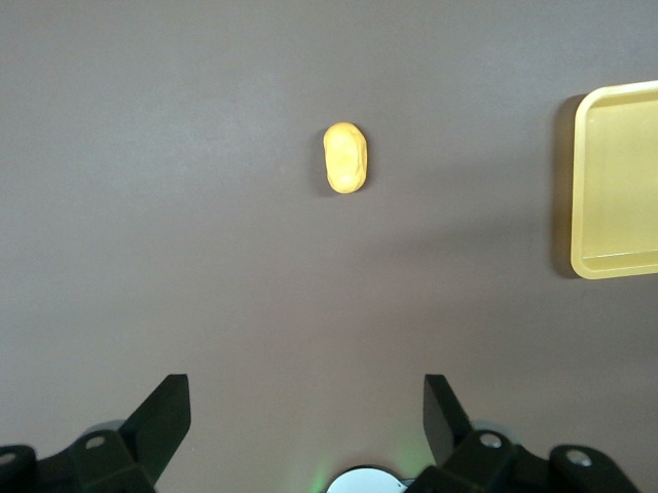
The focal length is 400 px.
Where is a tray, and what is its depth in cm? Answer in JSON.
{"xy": [615, 139], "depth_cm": 54.0}
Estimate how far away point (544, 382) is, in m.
0.637
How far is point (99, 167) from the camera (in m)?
0.580
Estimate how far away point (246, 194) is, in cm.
58.1
